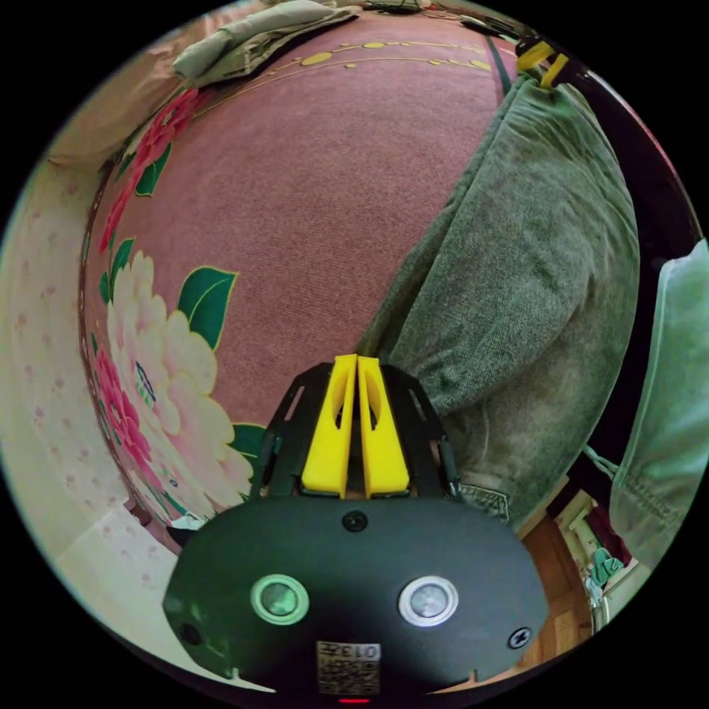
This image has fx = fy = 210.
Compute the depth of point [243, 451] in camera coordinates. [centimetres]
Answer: 33.0 cm.
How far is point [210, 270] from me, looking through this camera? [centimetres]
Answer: 25.8 cm.
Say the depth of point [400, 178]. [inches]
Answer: 7.1 in.
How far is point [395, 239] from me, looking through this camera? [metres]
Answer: 0.200 m.
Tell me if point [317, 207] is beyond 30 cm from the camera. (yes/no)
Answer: No.
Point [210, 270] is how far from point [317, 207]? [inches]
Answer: 7.6 in.
